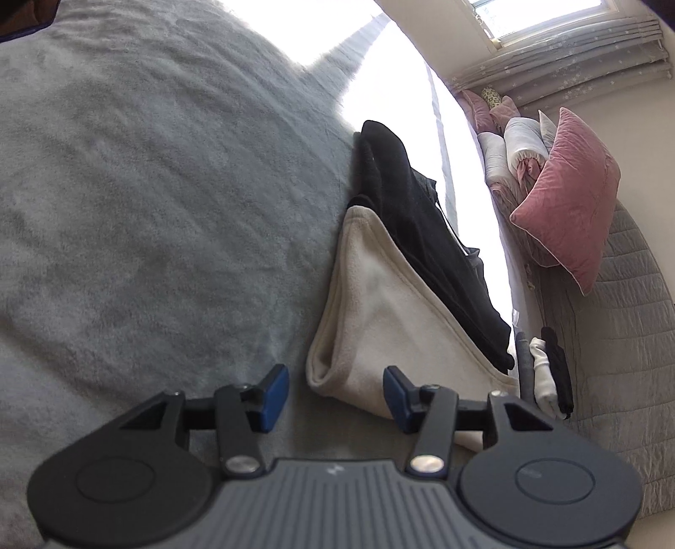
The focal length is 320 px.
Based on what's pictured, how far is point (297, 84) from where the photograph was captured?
238 mm

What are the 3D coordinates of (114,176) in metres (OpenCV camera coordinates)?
(-0.097, -0.053, 0.106)

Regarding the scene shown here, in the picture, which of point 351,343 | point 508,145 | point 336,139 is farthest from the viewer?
point 508,145

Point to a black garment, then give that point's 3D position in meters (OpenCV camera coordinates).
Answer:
[414, 237], at (0.071, -0.054, 0.273)

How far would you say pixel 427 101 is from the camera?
67.3 centimetres

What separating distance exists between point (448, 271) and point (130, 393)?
1.052 ft

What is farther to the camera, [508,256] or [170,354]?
[508,256]

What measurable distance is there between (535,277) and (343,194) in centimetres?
118.0

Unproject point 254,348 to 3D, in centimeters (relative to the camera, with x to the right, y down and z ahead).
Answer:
(-3.8, 2.4, 14.5)

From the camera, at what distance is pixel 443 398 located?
92 millimetres

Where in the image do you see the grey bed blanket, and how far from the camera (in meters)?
(148,190), 0.119 meters

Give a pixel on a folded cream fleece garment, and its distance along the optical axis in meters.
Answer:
(380,321), 0.209 meters

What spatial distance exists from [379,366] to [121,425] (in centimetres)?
15.3

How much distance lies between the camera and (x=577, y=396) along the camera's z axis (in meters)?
0.799

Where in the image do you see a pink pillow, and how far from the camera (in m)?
[570, 199], 0.770 m

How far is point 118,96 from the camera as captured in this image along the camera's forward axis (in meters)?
0.109

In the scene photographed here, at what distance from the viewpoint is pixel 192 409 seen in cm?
8.8

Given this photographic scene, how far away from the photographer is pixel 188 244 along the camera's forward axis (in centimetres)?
13.0

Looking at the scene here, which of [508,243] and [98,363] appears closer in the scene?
[98,363]

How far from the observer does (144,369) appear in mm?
102

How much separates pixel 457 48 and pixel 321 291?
248.5cm
